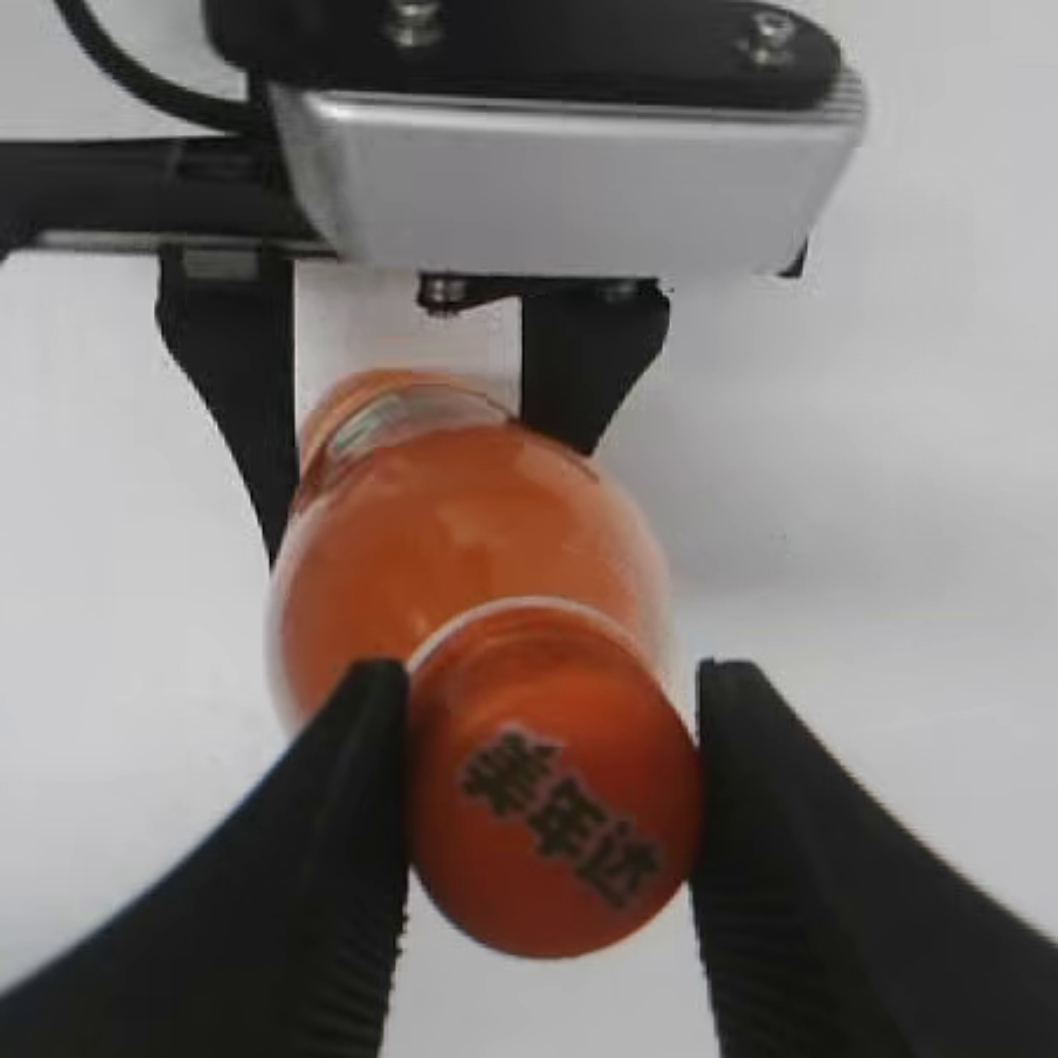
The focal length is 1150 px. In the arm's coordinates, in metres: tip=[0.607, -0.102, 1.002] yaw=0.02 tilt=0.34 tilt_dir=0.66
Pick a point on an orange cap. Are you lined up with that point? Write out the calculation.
Orange cap: pixel (558, 808)
Where the gripper would land: (555, 758)
Offset right in the image ~ -0.005 m
Offset up in the image ~ 0.002 m
Image right, in the arm's axes = (cos(yaw), sin(yaw)) = (cos(0.02), sin(0.02)) = (1.000, 0.020)
Image up, in the arm's axes = (-sin(yaw), cos(yaw)) = (-0.020, 1.000)
Move = offset right * image right + offset up * image up = -0.005 * (1.000, 0.020) + 0.002 * (-0.020, 1.000) = (-0.005, 0.002) m
New position = tip + move = (0.607, -0.102) + (-0.005, 0.002) = (0.602, -0.100) m
Distance to move = sqrt((-0.005)**2 + 0.002**2) = 0.005 m
Lined up (within 0.02 m)? 0.005 < 0.02, so yes
